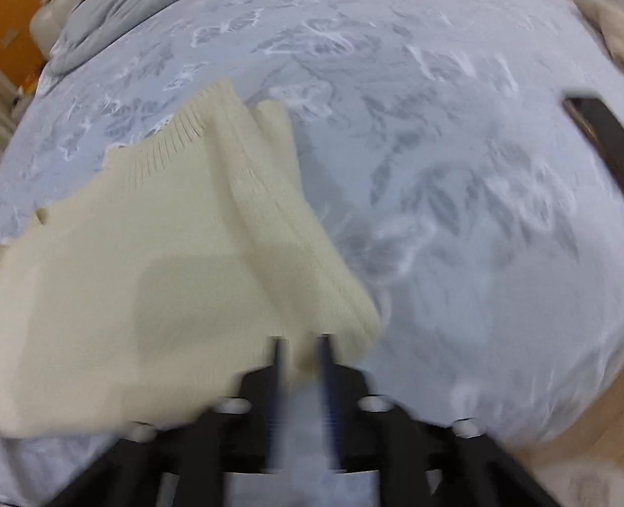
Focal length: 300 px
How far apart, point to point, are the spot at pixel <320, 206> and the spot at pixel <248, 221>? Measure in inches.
Measured in 3D, the distance from the spot at pixel <320, 206> to the spot at pixel <248, 221> is 1.9 in.
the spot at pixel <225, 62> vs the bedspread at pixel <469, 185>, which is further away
When the spot at pixel <225, 62> and the bedspread at pixel <469, 185> are compared by camera distance, the farther is the spot at pixel <225, 62>.
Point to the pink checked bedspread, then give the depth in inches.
I can't answer that: there isn't a pink checked bedspread in the photo.
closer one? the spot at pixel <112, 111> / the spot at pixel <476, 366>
In this photo, of the spot at pixel <112, 111> and the spot at pixel <476, 366>, the one closer to the camera is the spot at pixel <476, 366>.
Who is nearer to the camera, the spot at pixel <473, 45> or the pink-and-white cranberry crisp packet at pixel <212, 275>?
The camera can't see the pink-and-white cranberry crisp packet from here.
